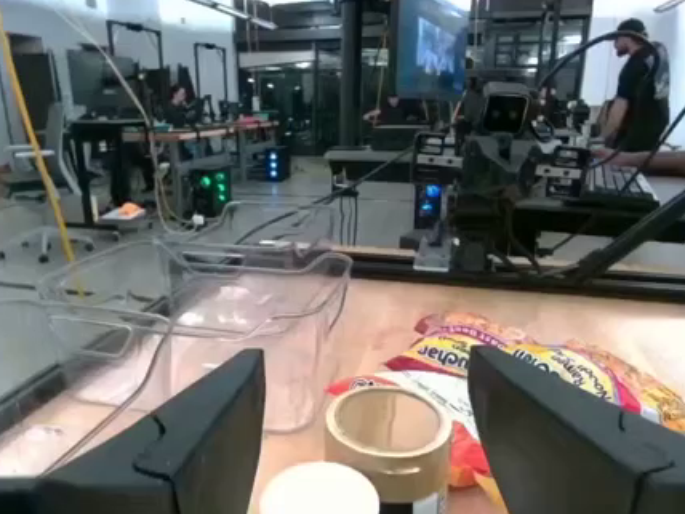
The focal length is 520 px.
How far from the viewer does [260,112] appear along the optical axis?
498.5 cm

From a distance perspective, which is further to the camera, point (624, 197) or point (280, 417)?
point (624, 197)

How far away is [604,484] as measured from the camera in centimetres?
6.4

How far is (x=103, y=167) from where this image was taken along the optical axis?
4.199m

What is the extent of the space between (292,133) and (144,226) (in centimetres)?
166.2

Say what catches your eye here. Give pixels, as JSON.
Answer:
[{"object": "person", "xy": [632, 76]}]

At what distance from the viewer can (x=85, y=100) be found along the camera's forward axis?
3.562 meters

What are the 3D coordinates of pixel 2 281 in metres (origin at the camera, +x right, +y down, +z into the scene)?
(-2.190, 0.154, 3.199)

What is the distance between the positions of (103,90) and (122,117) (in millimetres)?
219

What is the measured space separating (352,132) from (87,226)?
11.492ft

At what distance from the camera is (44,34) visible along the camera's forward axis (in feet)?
16.502

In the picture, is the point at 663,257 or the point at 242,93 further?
the point at 242,93

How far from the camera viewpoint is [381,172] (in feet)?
3.754

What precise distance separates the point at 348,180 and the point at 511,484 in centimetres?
117.4

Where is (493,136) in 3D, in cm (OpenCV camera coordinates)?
(16.7, -13.3, 58.9)

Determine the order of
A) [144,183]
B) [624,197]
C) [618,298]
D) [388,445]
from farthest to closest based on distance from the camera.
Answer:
[144,183] → [624,197] → [618,298] → [388,445]

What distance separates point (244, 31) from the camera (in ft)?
16.520

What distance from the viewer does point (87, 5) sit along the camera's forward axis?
496.2 cm
